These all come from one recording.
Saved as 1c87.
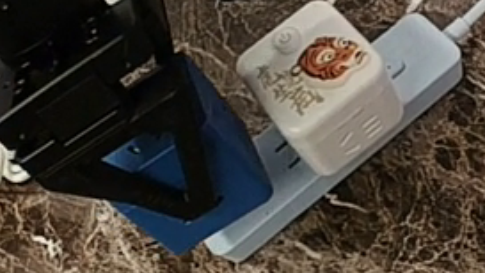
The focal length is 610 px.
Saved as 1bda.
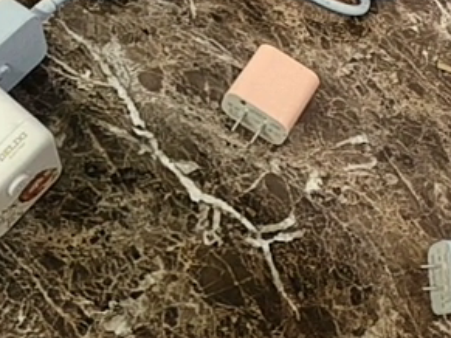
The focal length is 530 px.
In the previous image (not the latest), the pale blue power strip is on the right.
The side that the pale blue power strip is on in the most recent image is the left.
